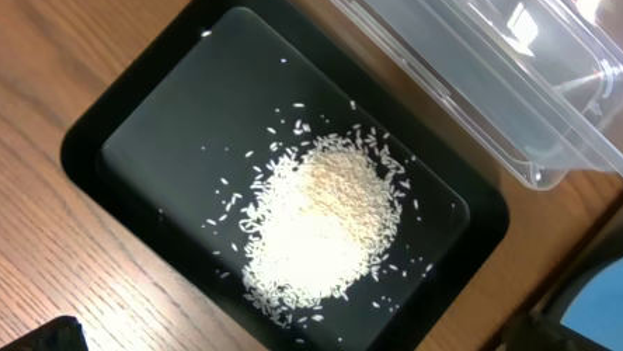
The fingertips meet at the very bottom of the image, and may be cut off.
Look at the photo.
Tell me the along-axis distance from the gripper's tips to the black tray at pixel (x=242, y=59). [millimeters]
282

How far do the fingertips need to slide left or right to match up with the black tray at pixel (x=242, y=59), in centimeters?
left 4.0

